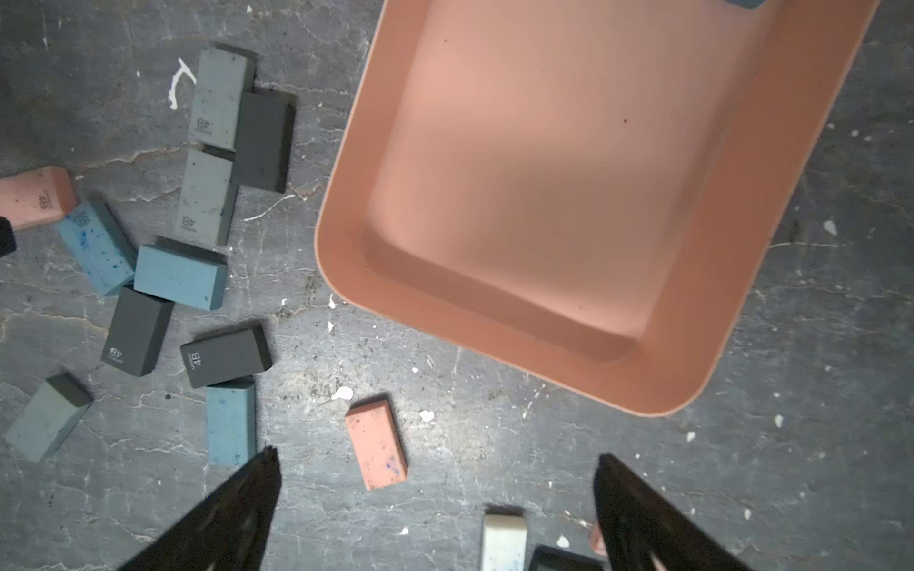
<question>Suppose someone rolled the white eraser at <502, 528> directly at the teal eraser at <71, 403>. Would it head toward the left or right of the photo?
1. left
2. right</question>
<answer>1. left</answer>
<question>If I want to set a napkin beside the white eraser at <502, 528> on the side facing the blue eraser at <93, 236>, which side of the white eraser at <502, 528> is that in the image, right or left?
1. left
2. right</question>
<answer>1. left</answer>
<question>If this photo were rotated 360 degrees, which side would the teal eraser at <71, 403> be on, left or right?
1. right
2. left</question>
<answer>2. left</answer>
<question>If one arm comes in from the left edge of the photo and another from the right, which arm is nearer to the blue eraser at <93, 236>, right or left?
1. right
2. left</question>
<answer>2. left</answer>
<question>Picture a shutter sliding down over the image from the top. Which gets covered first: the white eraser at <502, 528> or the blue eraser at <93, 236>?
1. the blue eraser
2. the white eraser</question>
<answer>1. the blue eraser</answer>
